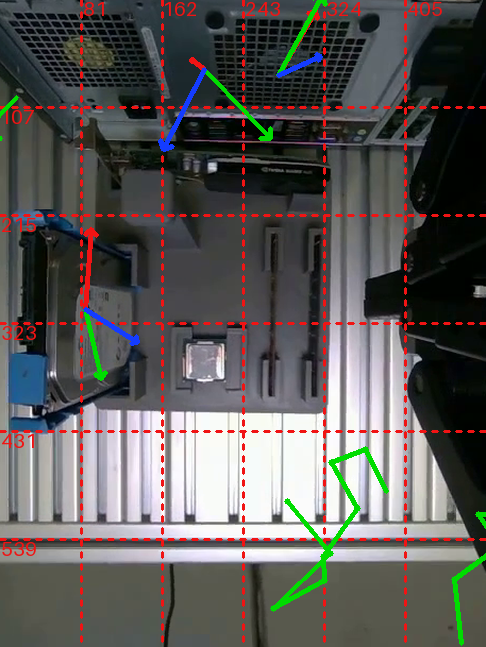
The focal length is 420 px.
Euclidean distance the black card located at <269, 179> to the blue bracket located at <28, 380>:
20.5 cm
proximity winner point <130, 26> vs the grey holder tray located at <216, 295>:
point <130, 26>
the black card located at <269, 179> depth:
30.2 cm
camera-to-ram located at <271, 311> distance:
36.4 cm
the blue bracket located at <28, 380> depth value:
21.6 cm
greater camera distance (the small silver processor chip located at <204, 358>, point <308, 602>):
point <308, 602>
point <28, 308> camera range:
22.0 cm
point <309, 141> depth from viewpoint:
35.9 cm
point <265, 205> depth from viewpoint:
36.6 cm
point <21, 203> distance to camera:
37.5 cm
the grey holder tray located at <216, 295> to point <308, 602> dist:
111.6 cm
